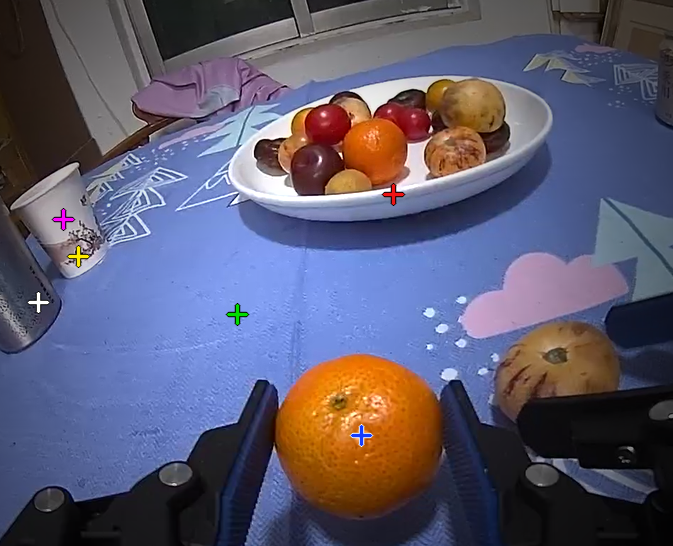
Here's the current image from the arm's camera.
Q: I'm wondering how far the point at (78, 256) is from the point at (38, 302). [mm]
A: The distance separating the point at (38, 302) and the point at (78, 256) is roughly 63mm.
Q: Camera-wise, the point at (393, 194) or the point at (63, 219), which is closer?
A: Checking the point at (393, 194) against the point at (63, 219), the one with less depth is the point at (393, 194).
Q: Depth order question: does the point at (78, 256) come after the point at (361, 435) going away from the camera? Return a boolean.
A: true
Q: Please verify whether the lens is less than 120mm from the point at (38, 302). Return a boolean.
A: false
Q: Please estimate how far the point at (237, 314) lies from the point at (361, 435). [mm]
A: Between the point at (237, 314) and the point at (361, 435), the distance is 158mm.
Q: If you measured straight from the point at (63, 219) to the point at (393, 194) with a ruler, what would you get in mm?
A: The real-world distance between the point at (63, 219) and the point at (393, 194) is approximately 272mm.
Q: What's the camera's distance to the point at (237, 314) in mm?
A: The distance between the lens and the point at (237, 314) is 244mm.
